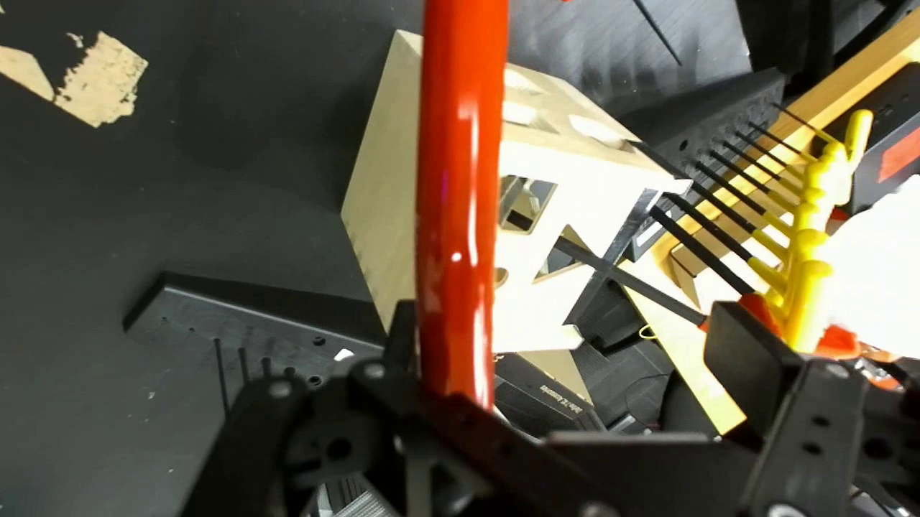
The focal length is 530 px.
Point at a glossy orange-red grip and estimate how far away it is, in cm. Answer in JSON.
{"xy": [461, 201], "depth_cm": 10.9}
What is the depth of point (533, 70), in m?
0.377
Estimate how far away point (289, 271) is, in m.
0.412
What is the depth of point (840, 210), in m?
0.564
